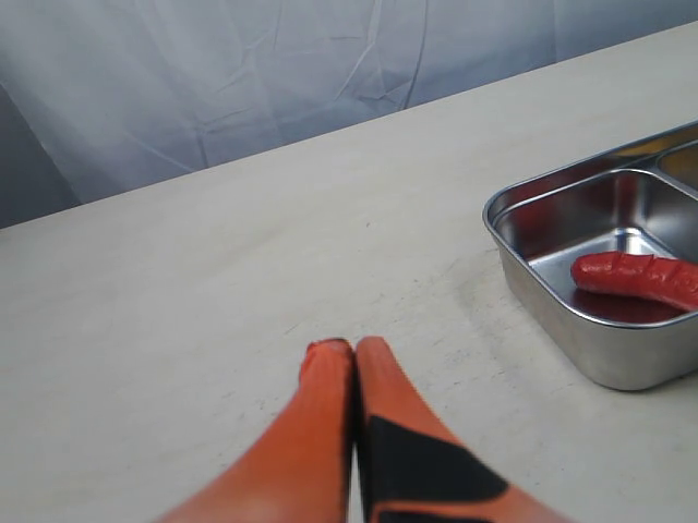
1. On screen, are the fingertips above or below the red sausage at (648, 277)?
below
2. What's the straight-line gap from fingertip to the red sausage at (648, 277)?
approximately 28 centimeters
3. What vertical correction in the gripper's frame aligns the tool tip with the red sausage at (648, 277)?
down: 7 centimeters
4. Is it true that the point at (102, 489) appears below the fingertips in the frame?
yes
